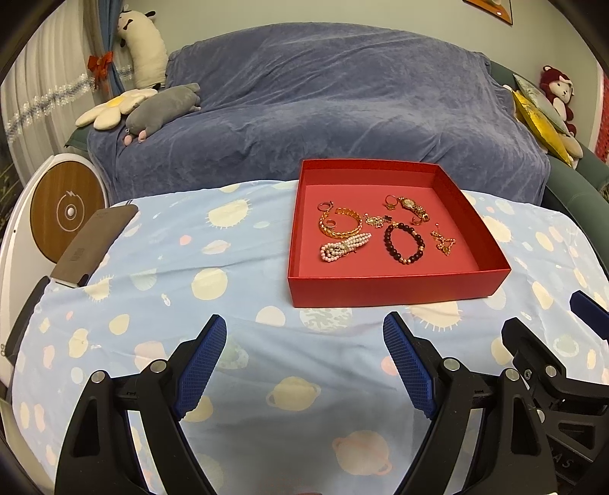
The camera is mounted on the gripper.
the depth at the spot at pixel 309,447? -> Roughly 14.0 cm from the viewpoint.
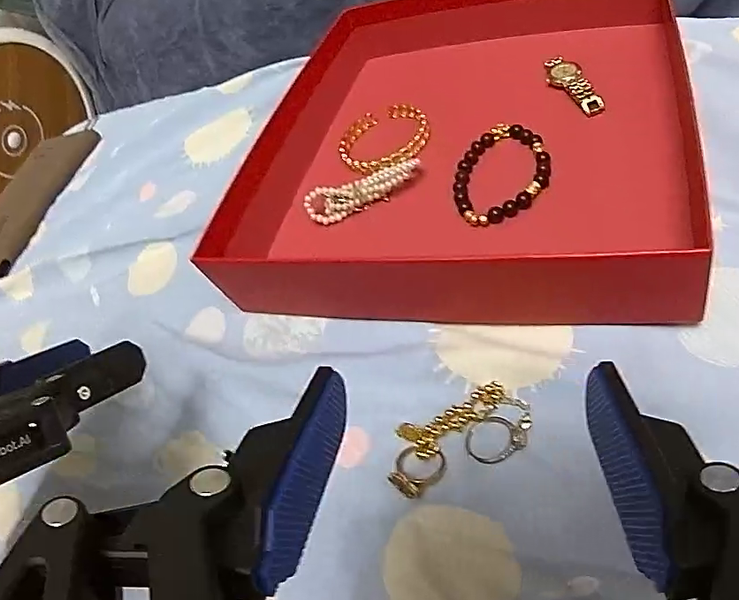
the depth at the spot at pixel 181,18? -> Roughly 93.7 cm from the viewpoint.
